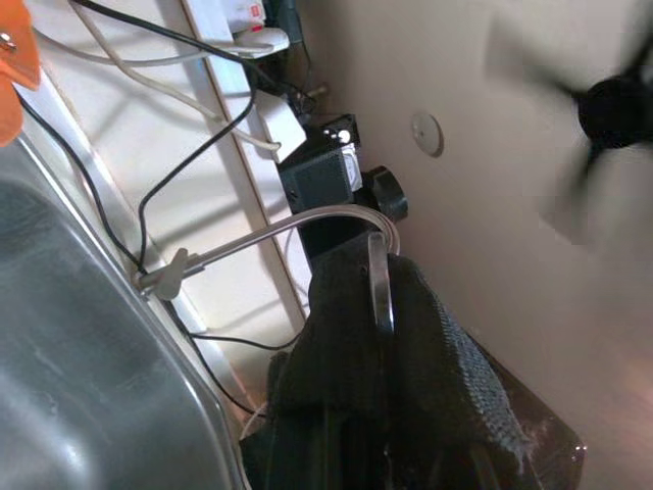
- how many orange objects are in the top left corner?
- There is one orange object there.
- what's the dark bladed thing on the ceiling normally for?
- moving air to cool the room
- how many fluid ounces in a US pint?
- There are 16 US fluid ounces in a US pint.
- Find the depth of the metal handle at (381, 281).
- Its depth is about 7.6 cm.
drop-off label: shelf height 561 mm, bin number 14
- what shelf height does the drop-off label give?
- 561 mm
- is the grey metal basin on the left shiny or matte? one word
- Shiny
